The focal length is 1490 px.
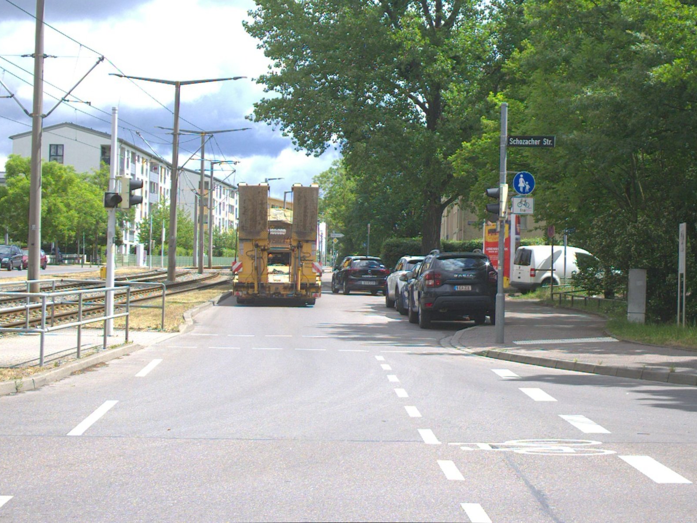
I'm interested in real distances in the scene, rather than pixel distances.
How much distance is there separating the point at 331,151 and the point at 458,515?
2269 inches

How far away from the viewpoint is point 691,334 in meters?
26.2

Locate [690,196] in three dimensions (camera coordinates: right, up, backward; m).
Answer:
(6.39, 1.21, -27.90)

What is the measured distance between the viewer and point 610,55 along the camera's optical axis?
29.8 meters

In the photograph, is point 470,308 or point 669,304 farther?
point 470,308

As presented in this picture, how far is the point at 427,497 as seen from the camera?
31.8 ft

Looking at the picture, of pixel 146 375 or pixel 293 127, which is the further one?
pixel 293 127

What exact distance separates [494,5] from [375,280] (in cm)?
2322

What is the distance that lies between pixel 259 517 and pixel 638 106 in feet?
62.3

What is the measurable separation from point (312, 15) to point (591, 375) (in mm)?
48329

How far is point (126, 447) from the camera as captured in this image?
11765 mm

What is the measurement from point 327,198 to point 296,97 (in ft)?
75.3

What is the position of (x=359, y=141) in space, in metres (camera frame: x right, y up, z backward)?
(0.46, 5.10, -63.91)

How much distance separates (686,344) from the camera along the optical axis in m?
24.5

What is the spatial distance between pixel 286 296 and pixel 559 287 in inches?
551

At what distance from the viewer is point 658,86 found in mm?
26316

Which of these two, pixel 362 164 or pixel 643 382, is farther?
pixel 362 164

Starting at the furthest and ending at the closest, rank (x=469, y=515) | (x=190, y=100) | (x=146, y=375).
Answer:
(x=190, y=100) > (x=146, y=375) > (x=469, y=515)

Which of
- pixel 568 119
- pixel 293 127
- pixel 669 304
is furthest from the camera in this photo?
pixel 293 127

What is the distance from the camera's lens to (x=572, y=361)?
21.2 metres

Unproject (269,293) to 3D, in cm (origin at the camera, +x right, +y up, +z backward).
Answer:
(-223, -89, -4227)

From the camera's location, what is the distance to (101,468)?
10.8 meters

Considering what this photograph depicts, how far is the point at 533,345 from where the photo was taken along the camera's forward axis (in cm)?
2535
